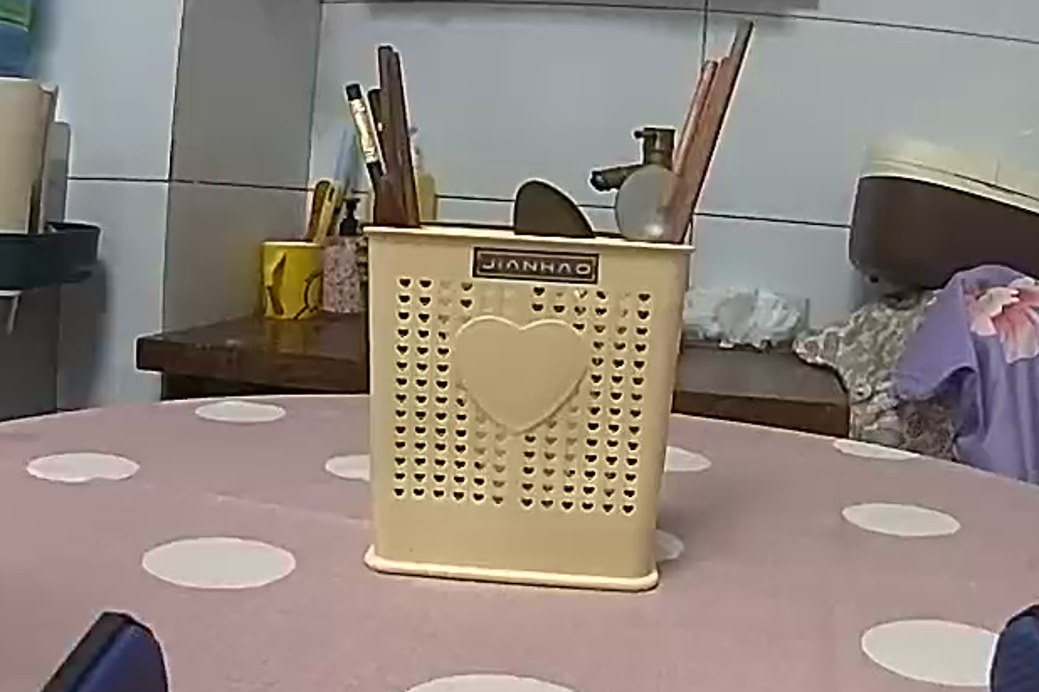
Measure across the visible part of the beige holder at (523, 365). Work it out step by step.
Real size: about 13.1 cm
Edges: (373, 395), (668, 419)
Size in the image = sqrt((668 - 373)^2 + (419 - 395)^2) = 296 px
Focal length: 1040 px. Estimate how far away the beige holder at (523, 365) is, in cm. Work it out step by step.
Distance from the camera = focal length * real size / size in the image = 1040 * 13.1 / 296 = 46.0 cm
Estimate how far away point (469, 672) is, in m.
0.363
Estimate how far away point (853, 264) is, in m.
1.466
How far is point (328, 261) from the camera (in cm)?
143.0
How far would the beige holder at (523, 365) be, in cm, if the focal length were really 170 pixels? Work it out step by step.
Distance from the camera = focal length * real size / size in the image = 170 * 13.1 / 296 = 7.5 cm
